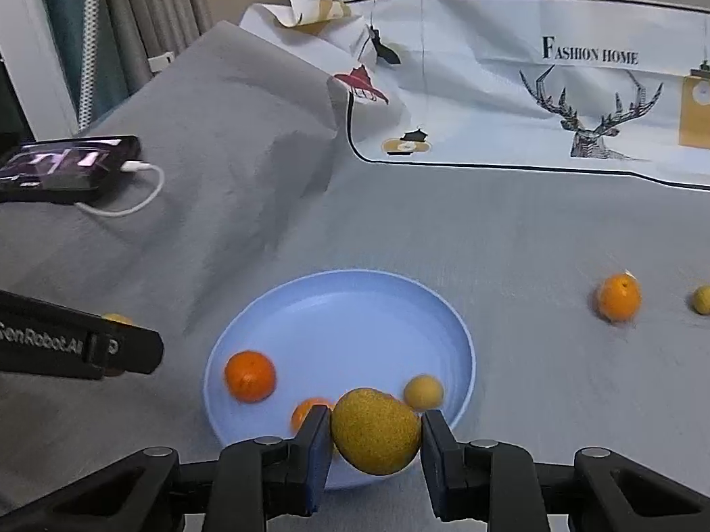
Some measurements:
The small yellow fruit at 376,432 is fixed in place. Closer to the camera or farther from it: which way does the black phone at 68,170 have to go to reach it?
(A) closer
(B) farther
(A)
With the camera as the reference point, is the plate at 339,331 closer or farther than the small yellow fruit at 376,432?
(A) closer
(B) farther
(B)
The gripper's maximum opening is 0.08 m. Is the orange at 248,371 too wide to go between the fingers?
(A) No
(B) Yes
(A)
The small yellow fruit at 376,432: which way does the black phone have to move to get there, right or left?
(A) left
(B) right
(B)
